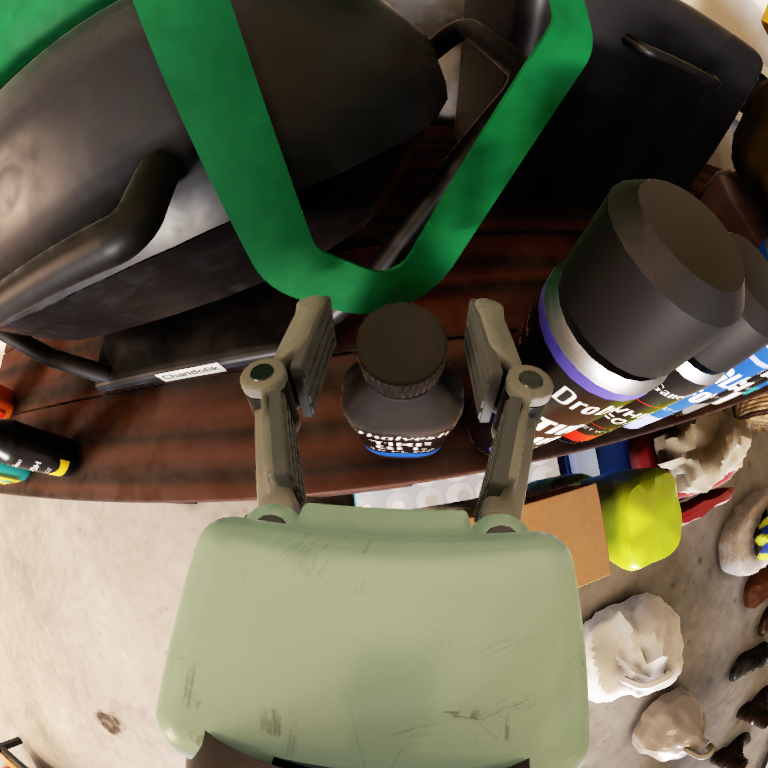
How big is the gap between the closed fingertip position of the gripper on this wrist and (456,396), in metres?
0.052

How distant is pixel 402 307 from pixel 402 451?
14.3 centimetres

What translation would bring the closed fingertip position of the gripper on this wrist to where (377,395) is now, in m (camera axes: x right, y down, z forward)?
(-0.009, 0.023, 0.020)

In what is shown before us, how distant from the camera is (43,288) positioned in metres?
0.101

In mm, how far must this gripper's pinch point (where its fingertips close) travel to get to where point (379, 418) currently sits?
50

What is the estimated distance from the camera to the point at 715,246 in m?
0.066

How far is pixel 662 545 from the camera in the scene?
322 mm

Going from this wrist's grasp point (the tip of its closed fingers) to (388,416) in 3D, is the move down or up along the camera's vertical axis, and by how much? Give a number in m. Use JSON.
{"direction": "down", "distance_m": 0.033}

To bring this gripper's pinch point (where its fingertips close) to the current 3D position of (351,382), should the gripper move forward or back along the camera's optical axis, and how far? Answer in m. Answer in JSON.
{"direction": "forward", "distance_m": 0.035}

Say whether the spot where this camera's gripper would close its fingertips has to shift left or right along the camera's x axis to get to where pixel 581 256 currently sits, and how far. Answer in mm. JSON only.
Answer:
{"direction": "right", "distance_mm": 58}

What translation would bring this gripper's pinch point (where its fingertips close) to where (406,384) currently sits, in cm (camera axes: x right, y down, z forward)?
(0.2, 1.8, -1.4)

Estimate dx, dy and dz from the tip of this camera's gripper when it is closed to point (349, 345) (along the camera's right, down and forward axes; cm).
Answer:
(-3.9, -1.9, 20.2)

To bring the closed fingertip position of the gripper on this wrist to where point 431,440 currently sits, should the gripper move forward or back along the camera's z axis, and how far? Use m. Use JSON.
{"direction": "forward", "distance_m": 0.073}

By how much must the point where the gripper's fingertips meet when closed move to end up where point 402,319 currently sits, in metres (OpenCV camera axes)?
(0.001, -0.006, -0.006)

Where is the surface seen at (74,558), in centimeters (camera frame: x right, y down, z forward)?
(-117.6, 66.3, 85.3)

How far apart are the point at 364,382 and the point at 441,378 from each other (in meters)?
0.034

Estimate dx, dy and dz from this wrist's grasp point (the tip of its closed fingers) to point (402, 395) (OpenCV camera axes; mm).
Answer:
(1, 22, -4)

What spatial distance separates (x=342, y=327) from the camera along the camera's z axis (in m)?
0.344

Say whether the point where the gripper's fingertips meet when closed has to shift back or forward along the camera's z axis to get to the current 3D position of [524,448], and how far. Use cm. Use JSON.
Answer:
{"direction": "back", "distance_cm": 4.6}

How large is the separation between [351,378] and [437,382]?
0.044 m
